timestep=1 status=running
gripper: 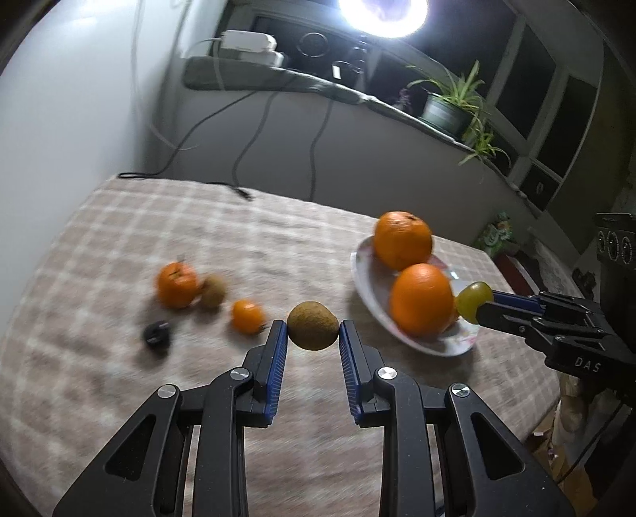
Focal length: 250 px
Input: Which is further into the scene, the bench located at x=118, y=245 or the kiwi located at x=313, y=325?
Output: bench
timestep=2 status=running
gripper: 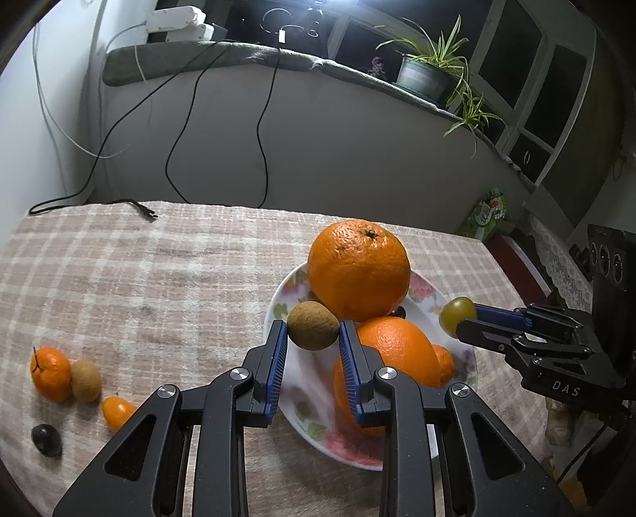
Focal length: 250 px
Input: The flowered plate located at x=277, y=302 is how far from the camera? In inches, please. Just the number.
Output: 6.3
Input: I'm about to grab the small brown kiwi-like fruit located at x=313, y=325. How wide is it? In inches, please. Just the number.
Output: 1.0
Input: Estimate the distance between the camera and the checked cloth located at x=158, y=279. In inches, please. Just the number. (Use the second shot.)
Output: 6.9
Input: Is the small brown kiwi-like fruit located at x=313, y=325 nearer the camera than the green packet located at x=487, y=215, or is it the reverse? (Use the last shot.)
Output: small brown kiwi-like fruit
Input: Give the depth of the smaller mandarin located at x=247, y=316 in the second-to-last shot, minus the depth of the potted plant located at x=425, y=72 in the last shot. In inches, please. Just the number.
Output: -9.6
